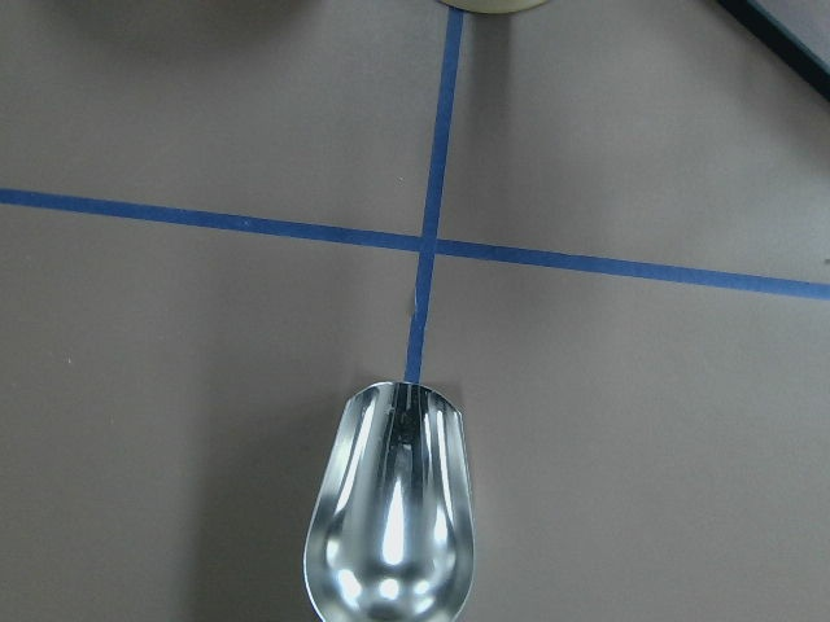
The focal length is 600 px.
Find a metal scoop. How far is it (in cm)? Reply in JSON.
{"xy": [391, 531], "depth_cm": 35.3}
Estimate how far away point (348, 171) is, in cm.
39.0
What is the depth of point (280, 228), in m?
0.388
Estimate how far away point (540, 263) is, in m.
0.387
